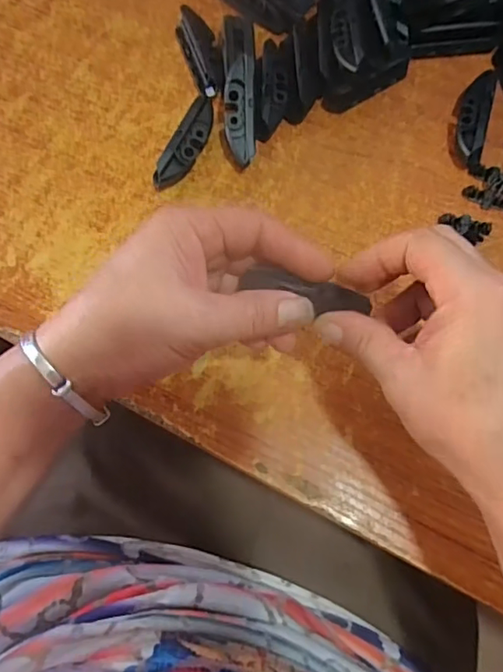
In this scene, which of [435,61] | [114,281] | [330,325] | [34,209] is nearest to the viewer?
[114,281]

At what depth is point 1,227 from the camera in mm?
368

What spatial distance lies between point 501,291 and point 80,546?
0.325 meters

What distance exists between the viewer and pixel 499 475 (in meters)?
0.215

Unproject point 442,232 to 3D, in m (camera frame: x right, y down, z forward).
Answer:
(0.090, -0.049, 0.253)

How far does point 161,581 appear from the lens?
371 mm

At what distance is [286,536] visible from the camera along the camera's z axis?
424 millimetres

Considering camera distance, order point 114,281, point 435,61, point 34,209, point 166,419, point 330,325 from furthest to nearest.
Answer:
point 435,61 > point 34,209 > point 166,419 > point 330,325 > point 114,281

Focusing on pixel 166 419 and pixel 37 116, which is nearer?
pixel 166 419

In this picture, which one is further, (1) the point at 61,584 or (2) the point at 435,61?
(2) the point at 435,61

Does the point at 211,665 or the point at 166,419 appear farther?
the point at 166,419

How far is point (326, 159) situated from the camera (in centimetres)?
38.6

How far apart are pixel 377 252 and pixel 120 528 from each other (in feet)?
0.913

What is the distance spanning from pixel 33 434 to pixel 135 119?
25.2 centimetres

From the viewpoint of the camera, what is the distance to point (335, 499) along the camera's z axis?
32.6 centimetres

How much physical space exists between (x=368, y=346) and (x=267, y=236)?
7.4 cm

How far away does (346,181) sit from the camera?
38.1 cm

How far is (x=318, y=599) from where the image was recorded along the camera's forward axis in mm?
397

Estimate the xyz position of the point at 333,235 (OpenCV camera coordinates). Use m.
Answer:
(0.057, -0.069, 0.371)

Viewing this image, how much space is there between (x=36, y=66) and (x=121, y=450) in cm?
29.5

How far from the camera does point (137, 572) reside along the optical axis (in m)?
0.375

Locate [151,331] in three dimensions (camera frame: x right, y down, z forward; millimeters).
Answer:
(-43, -2, 231)

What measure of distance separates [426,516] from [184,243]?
21.8cm
